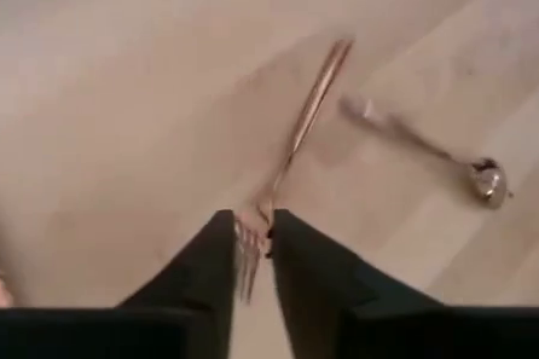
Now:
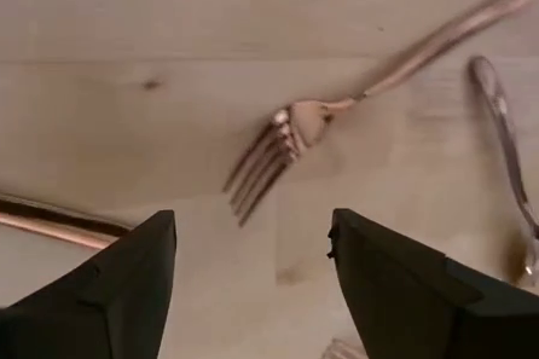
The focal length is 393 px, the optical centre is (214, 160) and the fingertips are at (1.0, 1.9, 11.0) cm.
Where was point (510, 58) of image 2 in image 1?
[366, 82]
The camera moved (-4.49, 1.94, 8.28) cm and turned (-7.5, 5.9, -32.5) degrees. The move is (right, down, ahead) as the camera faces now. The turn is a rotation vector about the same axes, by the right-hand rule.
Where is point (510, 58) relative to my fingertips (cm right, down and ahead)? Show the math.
In image 1: (366, 82)
Lens distortion: small
Corrected for the turn = (366, 82) rotated by (7.5, -5.9, 32.5) degrees = (357, 116)
Disparity in x = 357 - 510 = -153 px
Pixels from centre = 357 - 214 = 143 px
Depth = (focal length · move right - pixels from centre · move ahead) / disparity = (393 · (-4.49) - 143 · 8.28) / (-153) = (-1764.57 - 1184.04) / (-153) = -2948.61 / (-153) = 19.3 cm
Right of the camera ≈ 14.8 cm
Down from the camera ≈ -5.1 cm
Offset = (right, down, depth) - fingertips = (14.8, -5.1, 19.3) - (1.0, 1.9, 11.0) = (13.8, -7.0, 8.3) cm
Between the fingers? no
